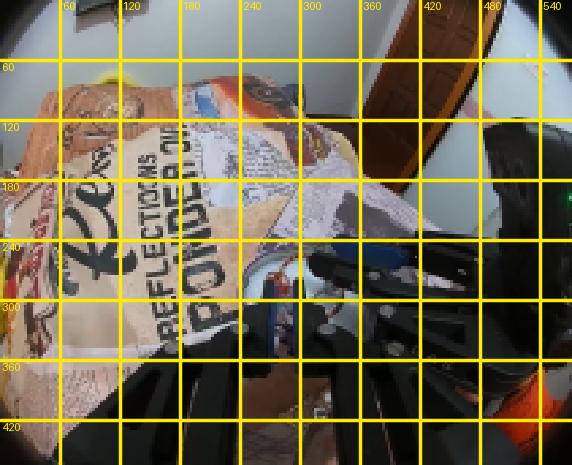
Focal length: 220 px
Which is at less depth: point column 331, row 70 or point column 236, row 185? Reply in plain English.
Point column 236, row 185, it seems.

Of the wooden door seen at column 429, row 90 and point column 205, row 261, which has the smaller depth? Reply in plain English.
Point column 205, row 261 is closer.

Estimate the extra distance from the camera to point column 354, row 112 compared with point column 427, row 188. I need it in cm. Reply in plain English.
Point column 354, row 112 is 90.8 centimeters farther back.

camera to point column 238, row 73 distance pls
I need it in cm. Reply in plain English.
Roughly 110.3 centimeters.

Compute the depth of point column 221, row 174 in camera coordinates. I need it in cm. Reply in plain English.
Maybe 24.0 centimeters.

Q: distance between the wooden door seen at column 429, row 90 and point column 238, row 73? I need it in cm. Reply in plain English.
Close to 144.2 centimeters.

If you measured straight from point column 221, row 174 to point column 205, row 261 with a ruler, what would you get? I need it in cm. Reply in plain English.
10.8 centimeters or so.

